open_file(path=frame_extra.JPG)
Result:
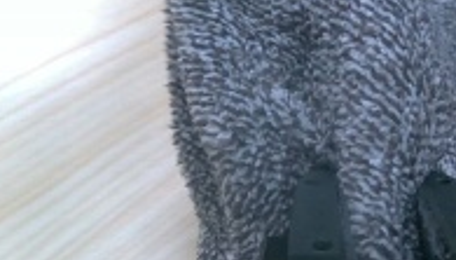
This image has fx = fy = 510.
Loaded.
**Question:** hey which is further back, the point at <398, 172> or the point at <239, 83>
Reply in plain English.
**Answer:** Probably the point at <239, 83>.

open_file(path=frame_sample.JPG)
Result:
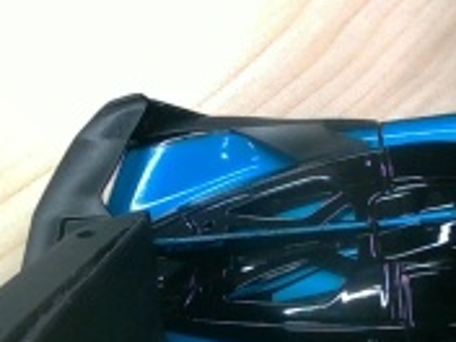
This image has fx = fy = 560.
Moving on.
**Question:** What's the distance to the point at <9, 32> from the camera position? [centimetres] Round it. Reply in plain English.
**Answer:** Approximately 19 cm.

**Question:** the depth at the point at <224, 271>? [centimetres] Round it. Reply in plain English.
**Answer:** 10 cm.

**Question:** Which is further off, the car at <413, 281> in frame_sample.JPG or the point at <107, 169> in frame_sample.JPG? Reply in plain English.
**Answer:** The farther one is the point at <107, 169> in frame_sample.JPG.

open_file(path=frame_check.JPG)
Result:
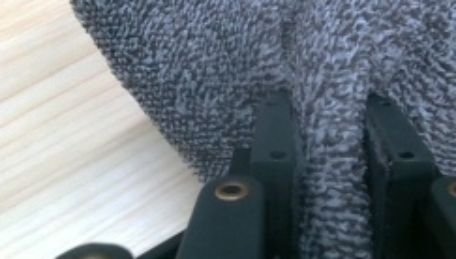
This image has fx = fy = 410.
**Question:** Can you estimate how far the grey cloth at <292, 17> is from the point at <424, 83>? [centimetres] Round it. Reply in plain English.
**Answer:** 4 cm

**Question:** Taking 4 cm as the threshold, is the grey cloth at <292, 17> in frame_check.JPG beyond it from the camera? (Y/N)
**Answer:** Y.

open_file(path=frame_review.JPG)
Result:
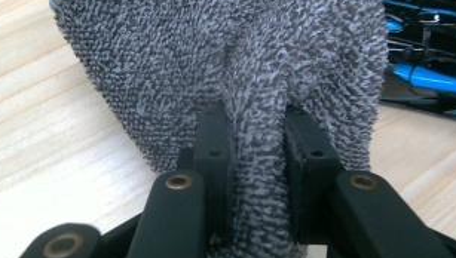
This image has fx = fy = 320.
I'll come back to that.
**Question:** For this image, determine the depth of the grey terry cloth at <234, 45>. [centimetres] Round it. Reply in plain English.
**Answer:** The camera is 10 cm from the grey terry cloth at <234, 45>.

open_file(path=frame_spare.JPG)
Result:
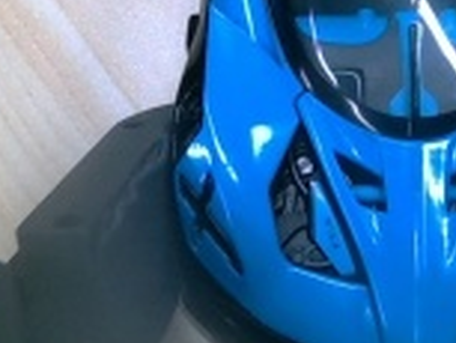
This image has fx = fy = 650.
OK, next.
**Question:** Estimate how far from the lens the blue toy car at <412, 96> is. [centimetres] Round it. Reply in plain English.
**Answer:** I'd say 8 cm.

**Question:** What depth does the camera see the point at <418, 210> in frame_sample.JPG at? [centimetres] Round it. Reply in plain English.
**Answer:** The point at <418, 210> in frame_sample.JPG sits about 9 cm away.

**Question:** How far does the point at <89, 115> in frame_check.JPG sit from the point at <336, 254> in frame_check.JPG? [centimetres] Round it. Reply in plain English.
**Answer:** Best guess: 15 cm.

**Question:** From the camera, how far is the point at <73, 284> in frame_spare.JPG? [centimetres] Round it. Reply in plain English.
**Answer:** Its depth is about 7 cm.

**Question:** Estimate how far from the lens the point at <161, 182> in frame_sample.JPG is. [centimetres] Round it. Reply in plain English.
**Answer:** 11 cm from the camera.

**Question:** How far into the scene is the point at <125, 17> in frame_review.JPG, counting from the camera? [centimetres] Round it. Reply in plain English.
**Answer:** Looks like 9 cm.

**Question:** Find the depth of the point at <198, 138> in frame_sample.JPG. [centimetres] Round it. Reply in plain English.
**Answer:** Estimated at 11 cm.

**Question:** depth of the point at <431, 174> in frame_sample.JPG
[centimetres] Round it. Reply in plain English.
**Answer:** Around 10 cm.

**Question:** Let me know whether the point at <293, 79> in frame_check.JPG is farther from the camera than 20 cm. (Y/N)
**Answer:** N.

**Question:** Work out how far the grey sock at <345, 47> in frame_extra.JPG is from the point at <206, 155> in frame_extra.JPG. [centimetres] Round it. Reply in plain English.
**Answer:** Straight line: 4 cm.

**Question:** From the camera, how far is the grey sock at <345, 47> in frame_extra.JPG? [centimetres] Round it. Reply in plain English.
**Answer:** 10 cm.

